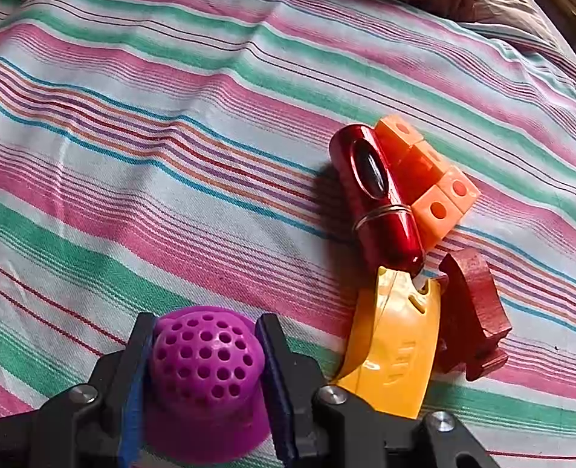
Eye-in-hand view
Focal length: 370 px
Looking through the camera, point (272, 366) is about 9.4 cm away.
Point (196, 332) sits 9.4 cm from the camera.
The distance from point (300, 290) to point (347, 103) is 11.5 cm.
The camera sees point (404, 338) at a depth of 11.5 cm.
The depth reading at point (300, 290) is 14.1 cm.
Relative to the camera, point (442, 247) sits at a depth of 16.8 cm.
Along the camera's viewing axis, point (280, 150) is 17.3 cm out.
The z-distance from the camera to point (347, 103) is 20.0 cm.
